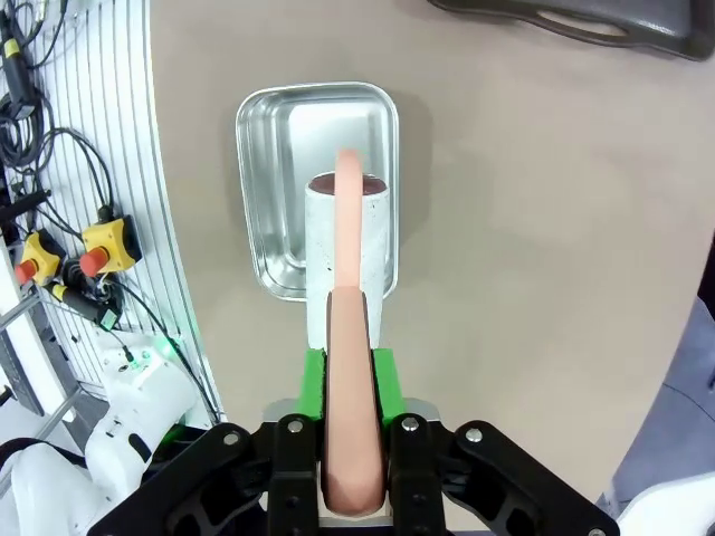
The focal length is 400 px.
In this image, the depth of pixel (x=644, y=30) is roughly 23.7 cm.
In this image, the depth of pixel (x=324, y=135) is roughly 34.5 cm.
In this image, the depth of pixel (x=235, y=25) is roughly 30.9 cm.
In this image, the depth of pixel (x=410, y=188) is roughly 35.7 cm.
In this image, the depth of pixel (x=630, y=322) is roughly 37.7 cm.
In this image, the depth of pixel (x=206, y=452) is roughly 9.2 cm.
